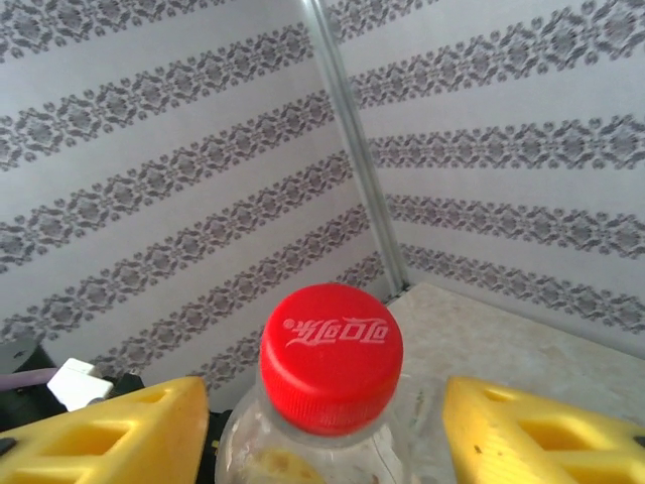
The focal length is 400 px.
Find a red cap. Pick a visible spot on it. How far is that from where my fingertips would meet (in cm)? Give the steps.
Where the fingertips would meet: pixel (325, 396), depth ≈ 9.3 cm
Red cap: pixel (333, 343), depth ≈ 7.9 cm
Ahead = object depth - fingertip depth = 7.9 - 9.3 = -1.4 cm
Right of the fingertips ≈ 0.1 cm
Down from the fingertips ≈ -1.6 cm
Straight-line distance = sqrt(ahead^2 + right^2 + down^2) = sqrt((-1.4)^2 + 0.1^2 + (-1.6)^2) = 2.1 cm
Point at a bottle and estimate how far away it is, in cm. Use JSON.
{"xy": [314, 422], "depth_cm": 7.8}
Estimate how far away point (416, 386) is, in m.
0.651
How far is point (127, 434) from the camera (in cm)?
6.7
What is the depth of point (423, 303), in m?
0.911
